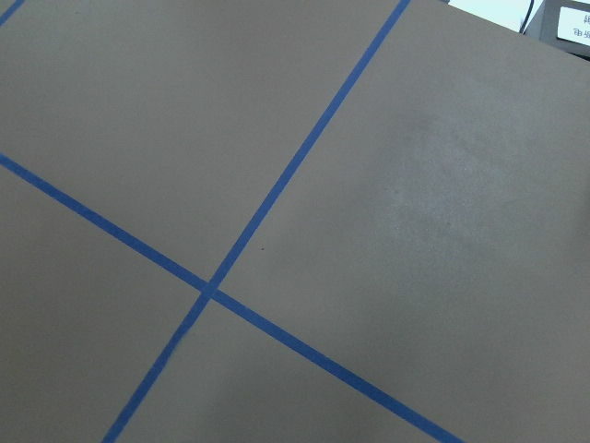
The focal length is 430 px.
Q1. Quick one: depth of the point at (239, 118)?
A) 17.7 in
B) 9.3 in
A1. A)

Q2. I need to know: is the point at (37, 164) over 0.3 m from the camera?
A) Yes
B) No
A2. A)

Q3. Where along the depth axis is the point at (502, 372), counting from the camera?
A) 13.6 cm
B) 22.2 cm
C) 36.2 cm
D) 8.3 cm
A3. C)

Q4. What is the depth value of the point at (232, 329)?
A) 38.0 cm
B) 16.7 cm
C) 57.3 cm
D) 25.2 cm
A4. A)

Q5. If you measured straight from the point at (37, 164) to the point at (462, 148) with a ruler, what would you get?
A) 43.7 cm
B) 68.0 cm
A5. A)

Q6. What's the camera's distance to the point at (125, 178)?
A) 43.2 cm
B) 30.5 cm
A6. A)

